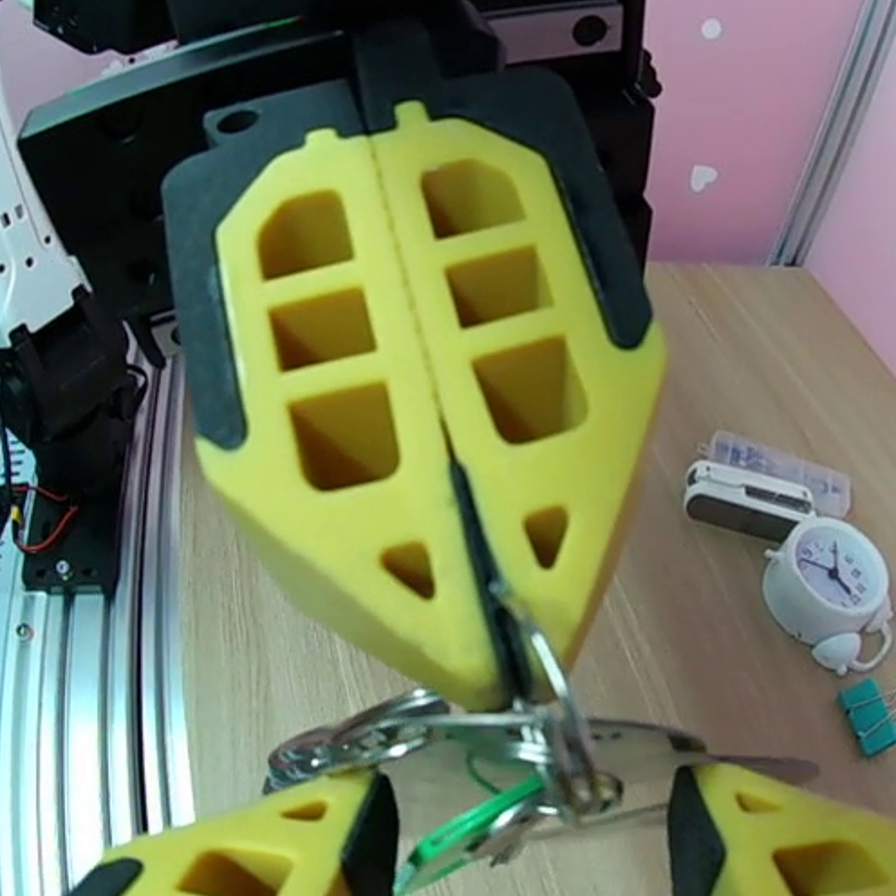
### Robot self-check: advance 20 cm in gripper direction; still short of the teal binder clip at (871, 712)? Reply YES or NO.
YES.

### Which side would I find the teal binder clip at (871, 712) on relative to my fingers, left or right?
Right.

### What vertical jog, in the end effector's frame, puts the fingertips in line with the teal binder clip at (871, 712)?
Down by 28.5 cm.

